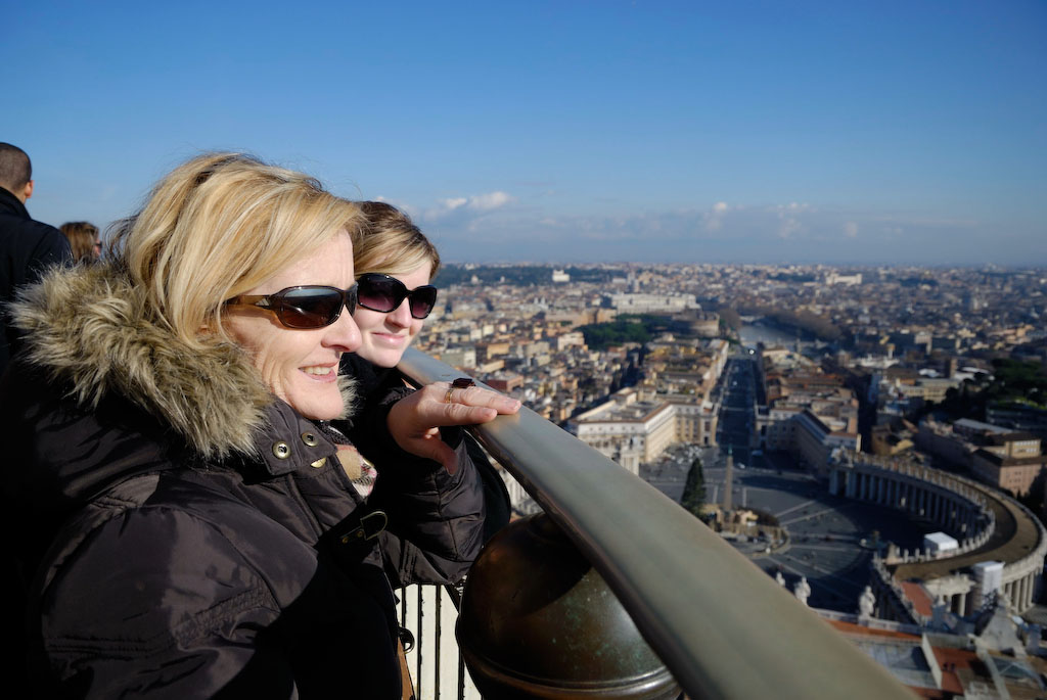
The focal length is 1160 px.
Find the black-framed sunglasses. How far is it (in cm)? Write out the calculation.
Pixel: (303, 305)
Opposite edges: (226, 304), (355, 305)
Size in the image = √((355 − 226)² + (305 − 304)²) = 129 px
Actual size ≈ 11.5 cm
Depth = focal length × actual size / size in the image = 1160 × 11.5 / 129 = 103.4 cm
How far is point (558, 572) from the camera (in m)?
0.844
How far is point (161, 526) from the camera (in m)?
0.799
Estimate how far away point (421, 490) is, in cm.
117.8
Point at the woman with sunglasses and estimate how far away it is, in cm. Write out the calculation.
Pixel: (395, 327)
Opposite edges: (363, 202), (486, 538)
Size in the image = √((486 − 363)² + (538 − 202)²) = 358 px
Actual size ≈ 51.9 cm
Depth = focal length × actual size / size in the image = 1160 × 51.9 / 358 = 168.2 cm
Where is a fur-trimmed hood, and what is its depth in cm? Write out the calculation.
Pixel: (138, 361)
Opposite edges: (20, 294), (262, 426)
Size in the image = √((262 − 20)² + (426 − 294)²) = 276 px
Actual size ≈ 21.3 cm
Depth = focal length × actual size / size in the image = 1160 × 21.3 / 276 = 89.5 cm
